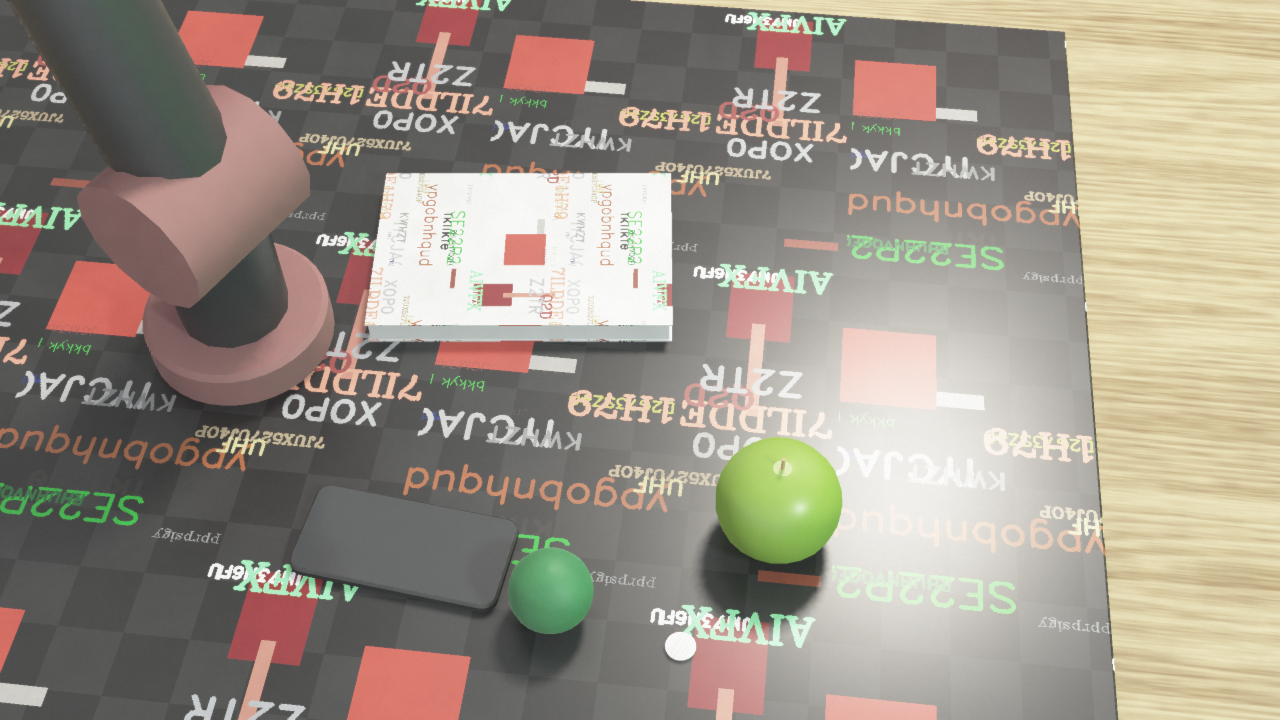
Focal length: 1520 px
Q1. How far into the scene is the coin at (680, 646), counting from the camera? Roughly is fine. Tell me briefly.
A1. The camera sees the coin at (680, 646) at a depth of 97 cm.

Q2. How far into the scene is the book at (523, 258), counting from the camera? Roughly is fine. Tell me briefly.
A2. The camera sees the book at (523, 258) at a depth of 115 cm.

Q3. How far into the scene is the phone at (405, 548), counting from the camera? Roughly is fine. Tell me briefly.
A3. The camera sees the phone at (405, 548) at a depth of 101 cm.

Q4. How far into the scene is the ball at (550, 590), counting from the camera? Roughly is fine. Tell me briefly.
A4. The camera sees the ball at (550, 590) at a depth of 94 cm.

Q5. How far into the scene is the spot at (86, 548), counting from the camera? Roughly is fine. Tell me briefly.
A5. The camera sees the spot at (86, 548) at a depth of 102 cm.

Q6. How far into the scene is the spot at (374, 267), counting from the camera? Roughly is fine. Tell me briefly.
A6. The camera sees the spot at (374, 267) at a depth of 114 cm.

